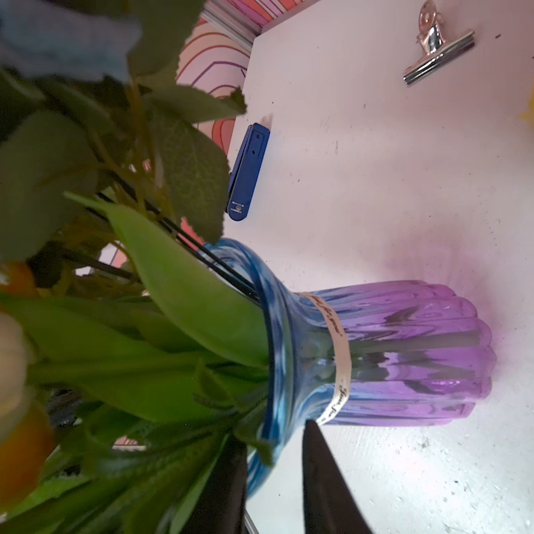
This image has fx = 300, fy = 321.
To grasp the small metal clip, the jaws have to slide right.
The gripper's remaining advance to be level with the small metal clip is 286 millimetres.
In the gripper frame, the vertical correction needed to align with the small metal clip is 134 millimetres up.
